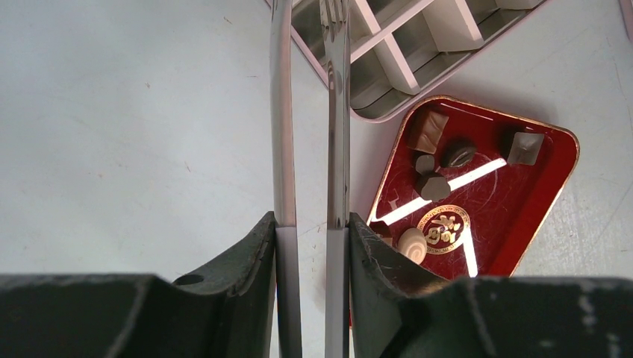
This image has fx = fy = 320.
Relative to the tray at (x=499, y=201), is steering to the left a move away from or toward it?

Away from.

To line up the gripper with the round gold emblem, which way, right or left, should the gripper be moved in the camera's view?

Right.

If I draw an arrow from the gripper to the round gold emblem, does it point left or right?

Right.

